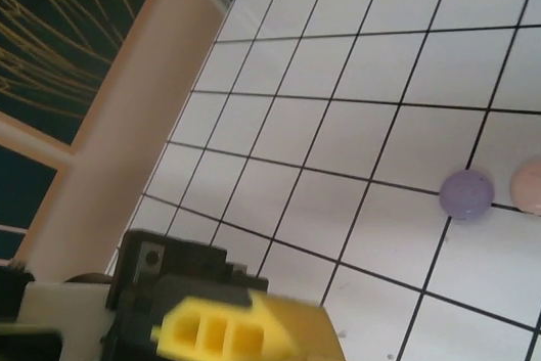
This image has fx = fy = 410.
Q1. If the image is split into two equal columns numbered 0 and 1 from the right, which holds the lilac case at (x=466, y=195), column 1 or column 0?
A) column 0 B) column 1
A1. A

Q2. If the lilac case at (x=466, y=195) swapped spots with whatever lies at the centre of the frame, would the centre item head left or right?
A) right B) left
A2. A

